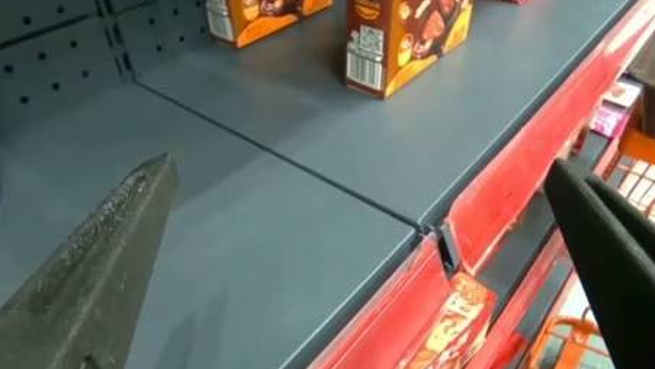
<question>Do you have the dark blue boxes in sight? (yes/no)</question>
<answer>no</answer>
<question>Find a grey shelf. Give the pixel, then the depth in centimetres. (Use 'None' if it's out of view.)</question>
<answer>column 281, row 208, 25.5 cm</answer>
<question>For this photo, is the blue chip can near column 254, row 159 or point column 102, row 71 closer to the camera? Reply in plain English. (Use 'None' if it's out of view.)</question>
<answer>None</answer>
